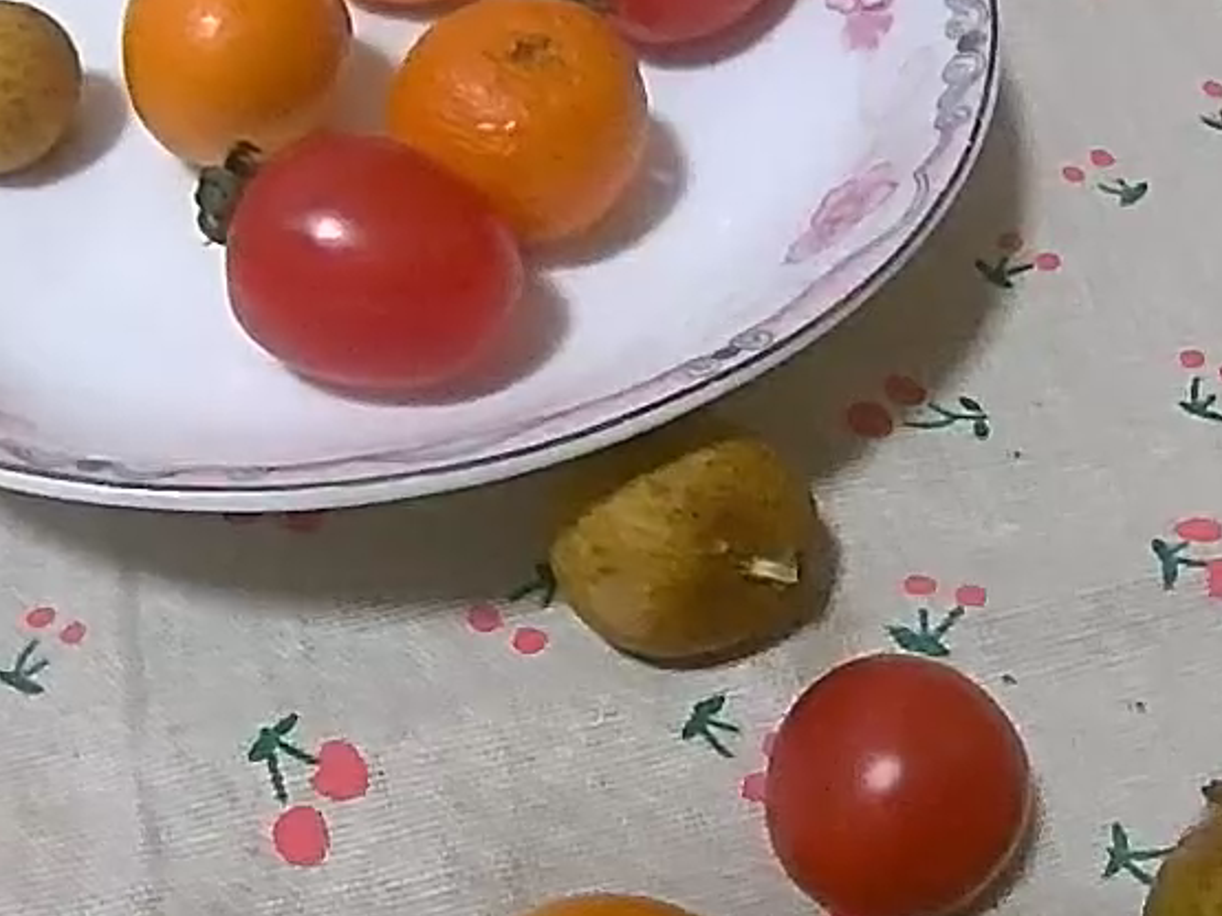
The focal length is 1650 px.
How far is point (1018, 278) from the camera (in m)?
0.23
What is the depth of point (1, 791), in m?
0.19
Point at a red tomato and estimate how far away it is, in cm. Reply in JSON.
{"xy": [901, 773], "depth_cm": 16.9}
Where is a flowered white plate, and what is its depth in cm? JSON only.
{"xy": [45, 337], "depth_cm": 21.1}
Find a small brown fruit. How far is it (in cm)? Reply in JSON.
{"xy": [694, 555], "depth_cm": 18.2}
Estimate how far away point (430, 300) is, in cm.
19.3
